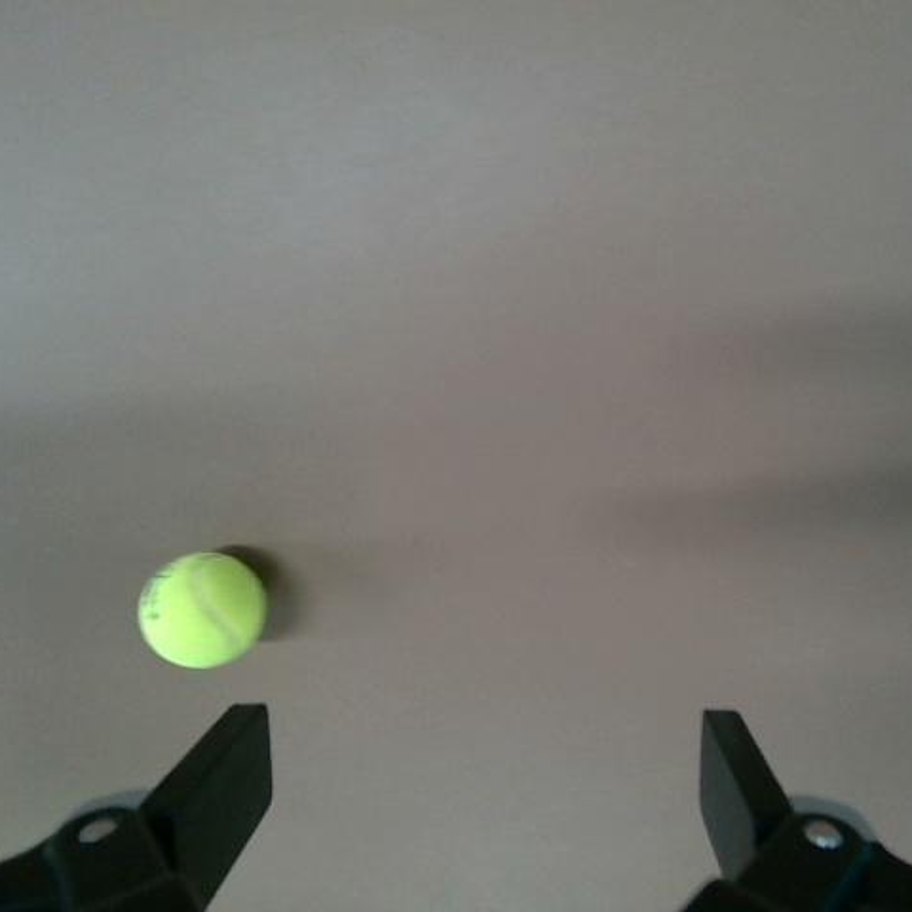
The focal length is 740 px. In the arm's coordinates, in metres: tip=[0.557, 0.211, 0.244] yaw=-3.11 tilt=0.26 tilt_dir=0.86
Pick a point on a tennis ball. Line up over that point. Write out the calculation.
Tennis ball: pixel (204, 599)
Going straight down, the gripper lands at: (594, 437)
Gap right in the picture ≈ -0.201 m
Gap up in the picture ≈ -0.079 m
Picture right, in the arm's axes = (cos(yaw), sin(yaw)) = (cos(-3.11), sin(-3.11)) = (-1.000, -0.032)
Picture up, in the arm's axes = (-sin(yaw), cos(yaw)) = (0.032, -1.000)
Move = gap right × picture right + gap up × picture up = -0.201 × (-1.000, -0.032) + (-0.079) × (0.032, -1.000) = (0.198, 0.085) m
Target = tip + move = (0.557, 0.211) + (0.198, 0.085) = (0.755, 0.296) m
Length of the move = √(0.198² + 0.085²) = 0.215 m
Lined up to begin with (within 0.02 m)? 0.215 ≥ 0.02, so no
